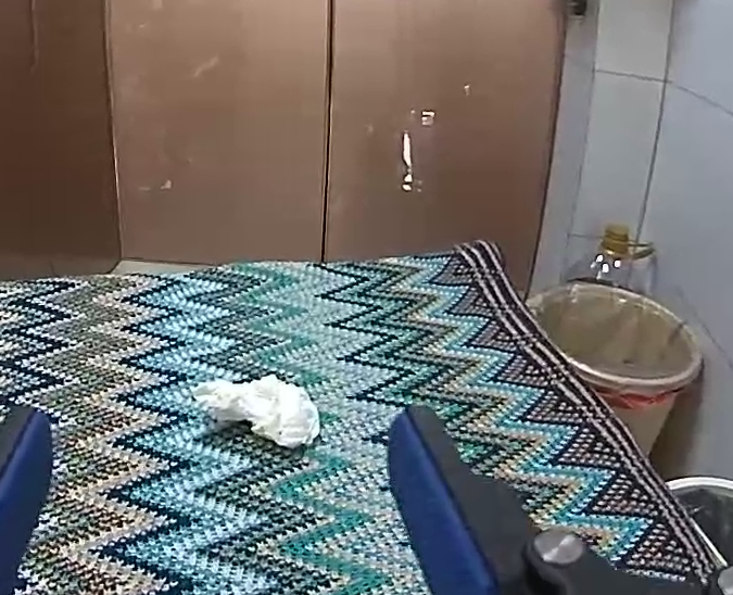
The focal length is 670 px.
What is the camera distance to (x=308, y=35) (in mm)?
1191

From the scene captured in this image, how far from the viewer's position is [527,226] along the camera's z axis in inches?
54.14

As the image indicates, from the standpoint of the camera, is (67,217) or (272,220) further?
(272,220)

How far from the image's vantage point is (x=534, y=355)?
0.493 m

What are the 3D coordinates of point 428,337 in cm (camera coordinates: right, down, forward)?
(4.8, 3.0, 51.2)

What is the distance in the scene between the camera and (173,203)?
1.355m

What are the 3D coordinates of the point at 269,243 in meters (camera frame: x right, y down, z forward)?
(-0.204, -0.113, 1.398)

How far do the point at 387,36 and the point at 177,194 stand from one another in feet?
1.783

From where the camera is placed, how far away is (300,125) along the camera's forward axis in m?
1.275

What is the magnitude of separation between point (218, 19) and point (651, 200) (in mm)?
877

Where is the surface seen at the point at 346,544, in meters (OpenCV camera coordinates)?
(-0.006, 0.127, 0.329)

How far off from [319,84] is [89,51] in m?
0.447

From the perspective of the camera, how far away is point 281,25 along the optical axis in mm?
1183

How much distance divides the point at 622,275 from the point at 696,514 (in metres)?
0.510

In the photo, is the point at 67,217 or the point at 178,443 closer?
the point at 178,443

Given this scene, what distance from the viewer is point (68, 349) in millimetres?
449

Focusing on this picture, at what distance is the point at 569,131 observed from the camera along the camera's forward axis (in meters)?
1.202

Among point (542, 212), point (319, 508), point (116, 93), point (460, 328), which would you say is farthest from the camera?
point (542, 212)

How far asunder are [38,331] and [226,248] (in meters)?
0.955

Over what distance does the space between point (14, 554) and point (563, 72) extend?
1.301 meters

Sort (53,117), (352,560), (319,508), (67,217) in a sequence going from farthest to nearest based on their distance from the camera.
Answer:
(67,217)
(53,117)
(319,508)
(352,560)

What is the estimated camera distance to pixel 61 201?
1078mm

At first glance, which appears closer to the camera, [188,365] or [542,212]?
[188,365]
